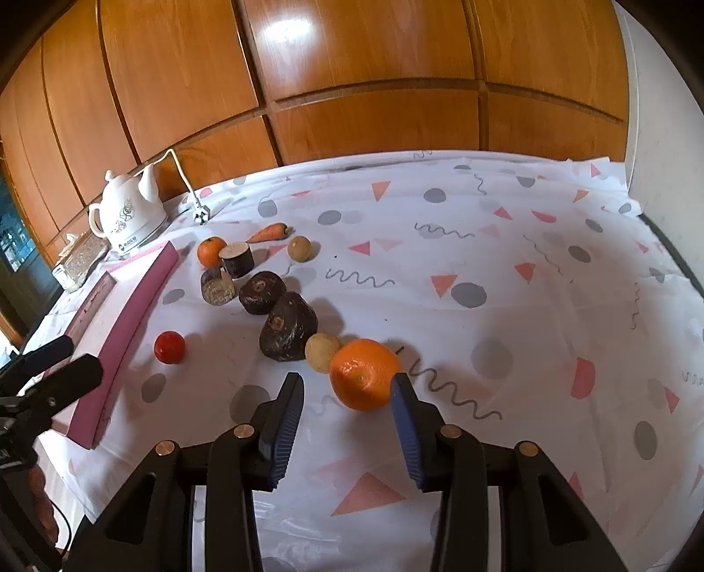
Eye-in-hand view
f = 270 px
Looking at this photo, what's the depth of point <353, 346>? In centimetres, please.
14.9 centimetres

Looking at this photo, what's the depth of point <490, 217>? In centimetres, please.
28.0 centimetres

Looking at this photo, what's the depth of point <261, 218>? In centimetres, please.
37.0 centimetres

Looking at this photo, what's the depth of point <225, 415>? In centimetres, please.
16.2 centimetres

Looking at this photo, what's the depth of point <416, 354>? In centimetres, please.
17.6 centimetres

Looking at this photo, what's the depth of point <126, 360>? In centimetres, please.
21.2 centimetres

